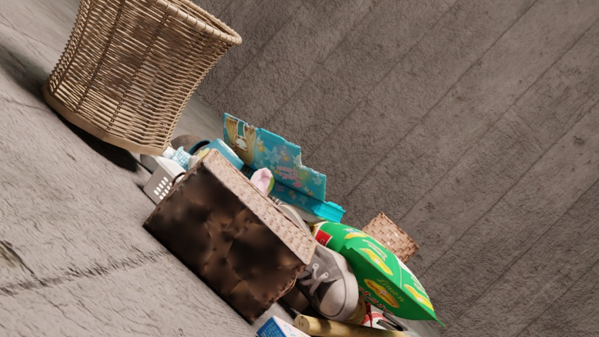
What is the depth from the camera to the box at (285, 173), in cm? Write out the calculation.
Edge pixels: (228, 114), (337, 222)
Actual size across the view: about 26.7 cm
Apparent size = sqrt((337 - 228)^2 + (222 - 114)^2) = 153 px
Focal length: about 670 px
Depth = focal length * actual size / apparent size = 670 * 26.7 / 153 = 116.9 cm
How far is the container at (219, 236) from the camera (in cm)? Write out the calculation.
Edge pixels: (175, 182), (292, 288)
Actual size across the view: about 19.5 cm
Apparent size = sqrt((292 - 175)^2 + (288 - 182)^2) = 158 px
Depth = focal length * actual size / apparent size = 670 * 19.5 / 158 = 82.7 cm
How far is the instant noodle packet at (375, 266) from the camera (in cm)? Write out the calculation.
Edge pixels: (323, 220), (422, 320)
Actual size across the view: about 22.9 cm
Apparent size = sqrt((422 - 323)^2 + (320 - 220)^2) = 141 px
Depth = focal length * actual size / apparent size = 670 * 22.9 / 141 = 108.8 cm
